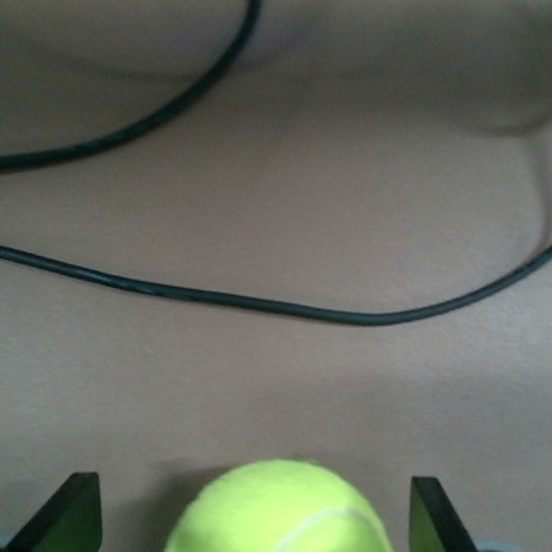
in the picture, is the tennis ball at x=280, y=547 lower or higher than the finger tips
The tennis ball at x=280, y=547 is lower in the picture.
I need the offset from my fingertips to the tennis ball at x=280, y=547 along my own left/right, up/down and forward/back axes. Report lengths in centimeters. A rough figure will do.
The end effector reaches the tennis ball at x=280, y=547 with its fingertips after moving 1 cm to the right, 0 cm down and 2 cm back.
